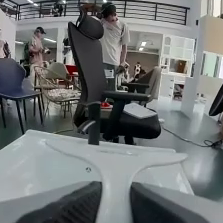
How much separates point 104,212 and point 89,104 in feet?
1.307

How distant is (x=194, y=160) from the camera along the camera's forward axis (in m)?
1.425

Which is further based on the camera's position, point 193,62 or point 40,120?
point 193,62

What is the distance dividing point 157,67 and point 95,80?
0.719 metres

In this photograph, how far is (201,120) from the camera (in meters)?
2.666

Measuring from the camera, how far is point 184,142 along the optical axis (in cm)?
181.3

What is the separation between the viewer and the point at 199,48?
242.3 centimetres

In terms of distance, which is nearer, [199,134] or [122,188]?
[122,188]

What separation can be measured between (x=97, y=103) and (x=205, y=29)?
2.776 meters

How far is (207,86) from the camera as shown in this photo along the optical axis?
2.492 m

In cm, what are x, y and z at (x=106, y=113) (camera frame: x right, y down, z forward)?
(-3.1, 1.3, 94.4)

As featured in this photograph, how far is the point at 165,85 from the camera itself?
4.147 meters

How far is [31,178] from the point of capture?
1.226 ft

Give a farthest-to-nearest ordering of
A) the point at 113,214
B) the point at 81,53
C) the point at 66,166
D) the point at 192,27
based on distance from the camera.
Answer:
the point at 192,27 → the point at 81,53 → the point at 66,166 → the point at 113,214

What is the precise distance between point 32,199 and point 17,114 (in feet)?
8.200

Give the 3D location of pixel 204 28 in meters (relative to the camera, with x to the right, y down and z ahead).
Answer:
(1.637, -1.469, 2.200)

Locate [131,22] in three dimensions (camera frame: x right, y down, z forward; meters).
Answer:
(0.754, -3.436, 5.282)

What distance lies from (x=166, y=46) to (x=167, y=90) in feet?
4.260

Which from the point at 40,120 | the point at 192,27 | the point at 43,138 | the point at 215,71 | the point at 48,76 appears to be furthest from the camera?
the point at 192,27

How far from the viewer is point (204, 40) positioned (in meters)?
2.234

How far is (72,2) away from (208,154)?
270.91 inches

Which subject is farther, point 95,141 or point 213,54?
point 213,54

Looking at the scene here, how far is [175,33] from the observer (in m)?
5.213
